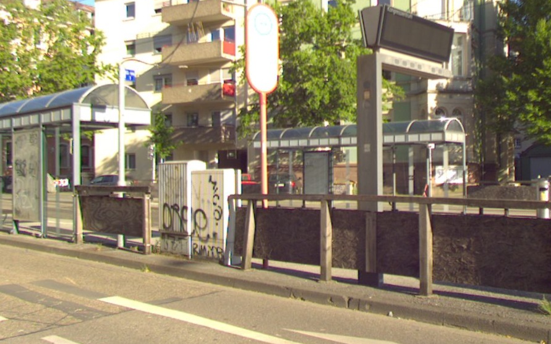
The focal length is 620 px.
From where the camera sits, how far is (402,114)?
35.4m

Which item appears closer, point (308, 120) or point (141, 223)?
point (141, 223)

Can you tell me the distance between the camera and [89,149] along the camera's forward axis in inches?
2474

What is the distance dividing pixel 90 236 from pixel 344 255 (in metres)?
7.94

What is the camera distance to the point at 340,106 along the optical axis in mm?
30332

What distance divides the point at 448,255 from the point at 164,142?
116 feet

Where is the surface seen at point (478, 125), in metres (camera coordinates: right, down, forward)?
(13.31, -2.94, 39.21)

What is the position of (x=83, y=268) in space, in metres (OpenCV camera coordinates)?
(-2.87, 1.43, 9.64)

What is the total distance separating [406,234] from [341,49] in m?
28.3

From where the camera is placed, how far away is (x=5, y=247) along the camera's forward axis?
12612 mm

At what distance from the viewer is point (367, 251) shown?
22.8 ft

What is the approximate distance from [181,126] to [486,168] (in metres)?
21.2

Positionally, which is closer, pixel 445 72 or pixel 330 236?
pixel 330 236

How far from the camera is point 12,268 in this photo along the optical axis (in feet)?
32.5

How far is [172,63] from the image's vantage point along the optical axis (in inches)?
1685

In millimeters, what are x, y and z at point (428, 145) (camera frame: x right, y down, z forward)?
(5073, -852, 19999)

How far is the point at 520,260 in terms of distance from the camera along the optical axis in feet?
18.5

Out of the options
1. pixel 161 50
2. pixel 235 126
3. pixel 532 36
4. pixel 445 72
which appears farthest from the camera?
pixel 161 50

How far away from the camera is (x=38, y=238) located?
42.8ft

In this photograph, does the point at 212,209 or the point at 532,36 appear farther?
the point at 532,36

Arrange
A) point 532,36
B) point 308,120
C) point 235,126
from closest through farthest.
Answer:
point 532,36 → point 308,120 → point 235,126

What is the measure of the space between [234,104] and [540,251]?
36926 mm

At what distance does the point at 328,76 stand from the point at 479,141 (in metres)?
14.0
